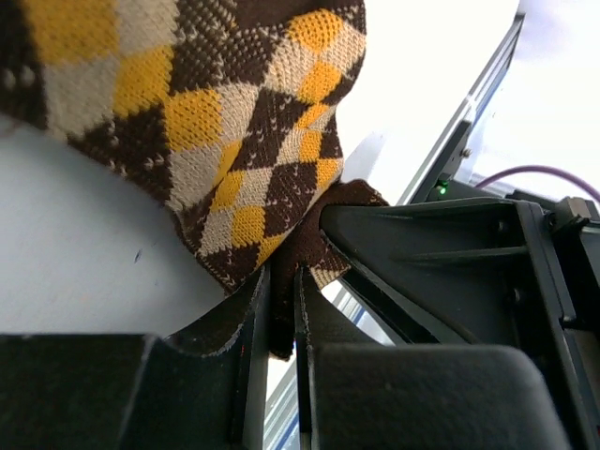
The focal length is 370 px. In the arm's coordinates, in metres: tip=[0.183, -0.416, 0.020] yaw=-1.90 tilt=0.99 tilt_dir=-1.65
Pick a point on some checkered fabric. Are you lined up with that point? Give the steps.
Checkered fabric: pixel (204, 100)
Going straight down, the gripper lands at: (284, 270)
Offset right in the image ≈ -0.029 m
Offset up in the image ≈ 0.079 m
Image right, in the arm's axes = (cos(yaw), sin(yaw)) = (cos(-1.90), sin(-1.90)) = (-0.323, -0.946)
Image up, in the arm's axes = (-sin(yaw), cos(yaw)) = (0.946, -0.323)
Move = offset right · image right + offset up · image up = -0.029 · (-0.323, -0.946) + 0.079 · (0.946, -0.323) = (0.084, 0.002) m
Goal = tip + move = (0.183, -0.416) + (0.084, 0.002) = (0.267, -0.414) m
Distance to move = √(0.084² + 0.002²) = 0.084 m
Lined up (within 0.02 m)? 0.084 ≥ 0.02, so no
